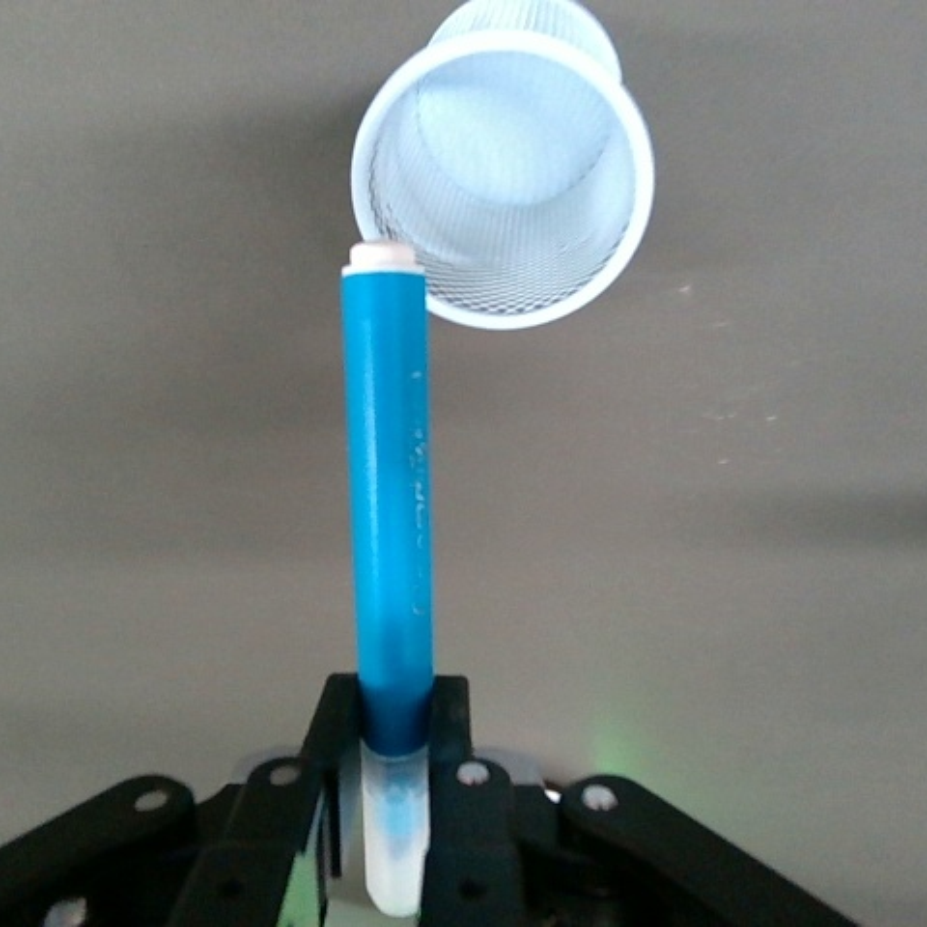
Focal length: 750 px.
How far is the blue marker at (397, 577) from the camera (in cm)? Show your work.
True size: about 1.4 cm
Opposite edges: (356, 579), (432, 577)
Apparent size = sqrt((432 - 356)^2 + (579 - 577)^2) = 76 px
Depth = focal length * true size / apparent size = 750 * 1.4 / 76 = 13.8 cm
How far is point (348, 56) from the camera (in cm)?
29.3
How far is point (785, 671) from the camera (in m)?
0.493
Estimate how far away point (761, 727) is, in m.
0.536
